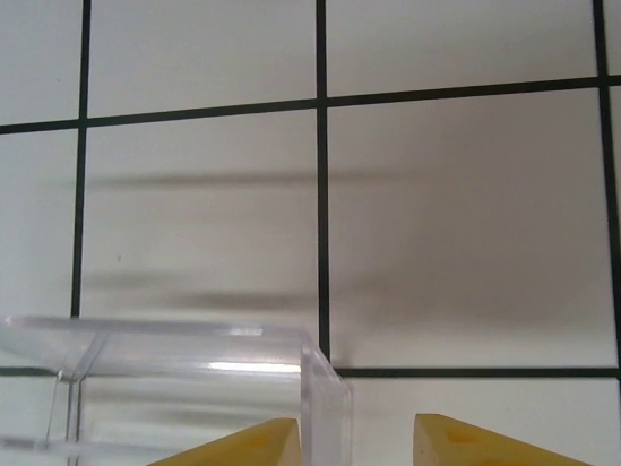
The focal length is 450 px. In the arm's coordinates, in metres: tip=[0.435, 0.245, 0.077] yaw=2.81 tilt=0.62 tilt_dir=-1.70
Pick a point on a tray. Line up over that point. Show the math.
Tray: at (188, 339)
Going straight down, the gripper lands at: (380, 400)
Offset right in the picture ≈ -0.071 m
Offset up in the picture ≈ 0.022 m
Picture right, in the arm's axes = (cos(yaw), sin(yaw)) = (cos(2.81), sin(2.81)) = (-0.946, 0.326)
Picture up, in the arm's axes = (-sin(yaw), cos(yaw)) = (-0.326, -0.946)
Move = offset right × picture right + offset up × picture up = -0.071 × (-0.946, 0.326) + 0.022 × (-0.326, -0.946) = (0.060, -0.044) m
Target = tip + move = (0.435, 0.245) + (0.060, -0.044) = (0.495, 0.201) m
Length of the move = √(0.060² + (-0.044)²) = 0.074 m
Lined up already (within 0.02 m)? 0.074 ≥ 0.02, so no
